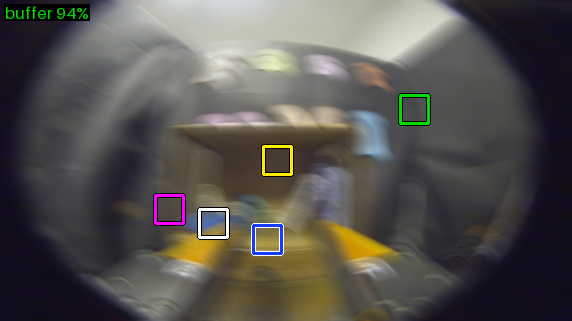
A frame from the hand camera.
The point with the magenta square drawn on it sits 27.2 inches from the camera.
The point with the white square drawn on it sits 18.4 inches from the camera.
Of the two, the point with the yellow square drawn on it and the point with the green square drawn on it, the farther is the point with the green square drawn on it.
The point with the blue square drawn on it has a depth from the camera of 19.0 inches.
